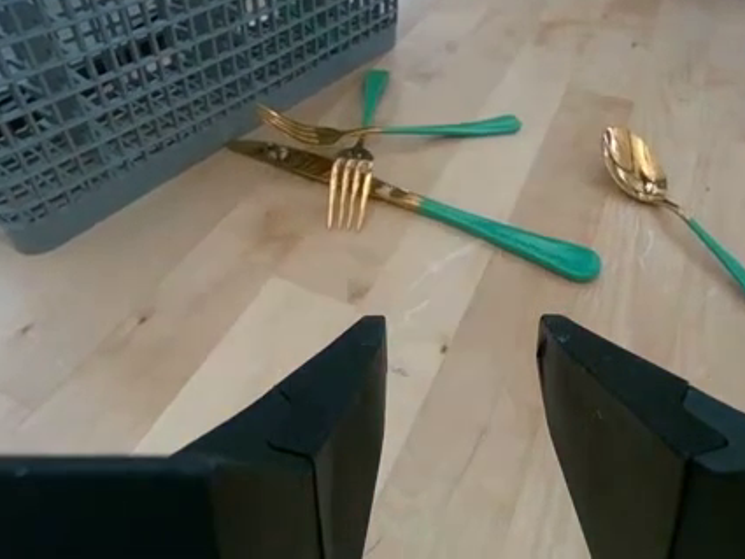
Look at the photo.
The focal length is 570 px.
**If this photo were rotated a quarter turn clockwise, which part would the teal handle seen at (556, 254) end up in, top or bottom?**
bottom

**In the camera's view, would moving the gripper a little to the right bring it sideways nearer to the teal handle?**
yes

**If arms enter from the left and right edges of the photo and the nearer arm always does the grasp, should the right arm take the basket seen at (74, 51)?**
no

